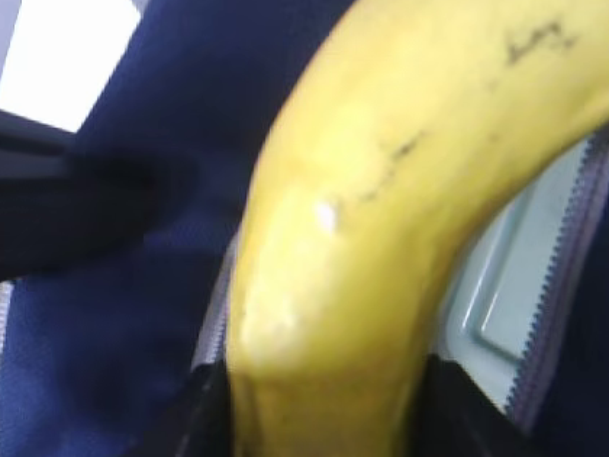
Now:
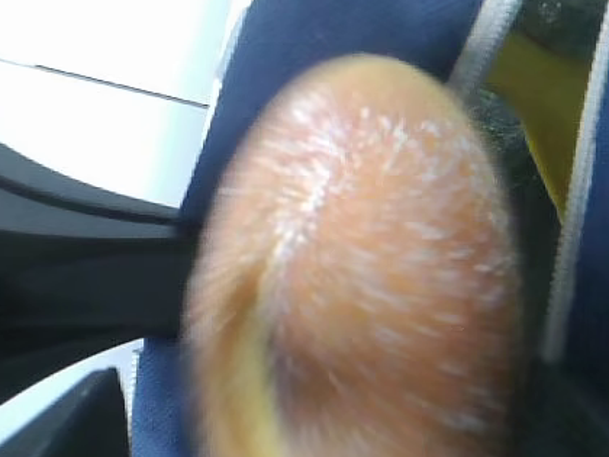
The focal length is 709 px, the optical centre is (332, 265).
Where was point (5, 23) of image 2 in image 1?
out of view
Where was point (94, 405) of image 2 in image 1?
on the gripper
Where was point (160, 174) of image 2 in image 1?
out of view
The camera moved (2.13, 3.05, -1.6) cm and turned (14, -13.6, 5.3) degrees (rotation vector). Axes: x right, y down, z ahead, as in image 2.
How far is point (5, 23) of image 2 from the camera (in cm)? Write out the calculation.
In image 1: out of view, so can't triangulate
Depth by eye ≈ 65.1 cm
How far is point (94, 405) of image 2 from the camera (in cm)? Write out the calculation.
In image 1: it moves with the camera, so can't triangulate
Depth by eye ≈ 10.2 cm
